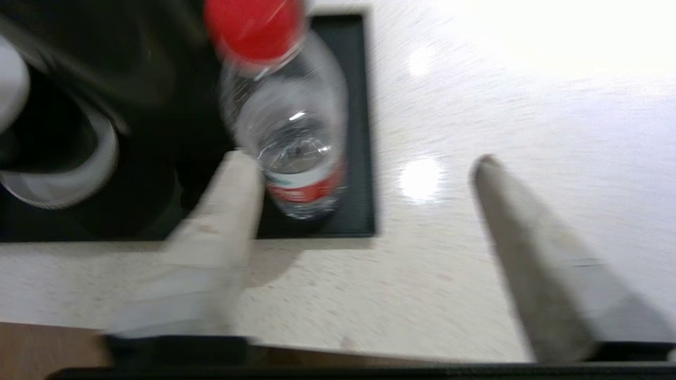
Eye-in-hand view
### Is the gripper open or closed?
Open

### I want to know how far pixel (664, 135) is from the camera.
13.0 in

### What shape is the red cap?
Round

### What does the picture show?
A gripper is over a speckled, light countertop, with a clear red-capped bottle on a black tray next to some white and black items.

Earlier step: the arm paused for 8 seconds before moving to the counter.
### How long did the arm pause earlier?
8 seconds

